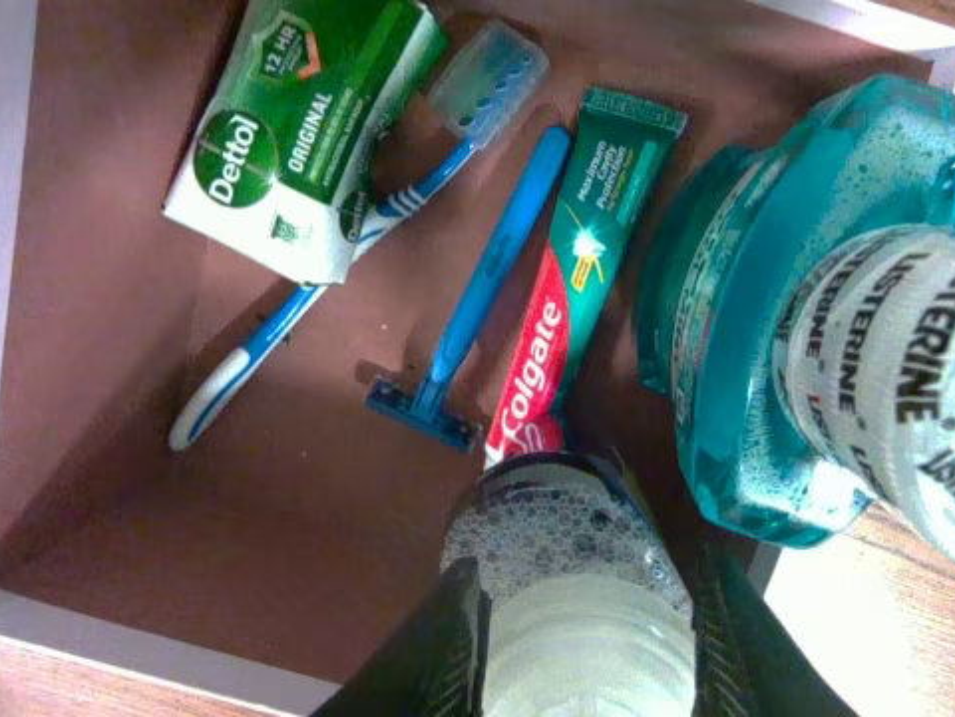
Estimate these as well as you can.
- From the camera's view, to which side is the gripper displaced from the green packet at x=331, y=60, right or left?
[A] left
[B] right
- B
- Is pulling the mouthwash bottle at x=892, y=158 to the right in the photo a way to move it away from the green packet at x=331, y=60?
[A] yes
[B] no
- A
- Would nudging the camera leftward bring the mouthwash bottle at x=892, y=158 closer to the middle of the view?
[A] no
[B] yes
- A
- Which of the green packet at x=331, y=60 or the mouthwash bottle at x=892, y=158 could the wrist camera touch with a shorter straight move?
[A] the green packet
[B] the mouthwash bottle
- B
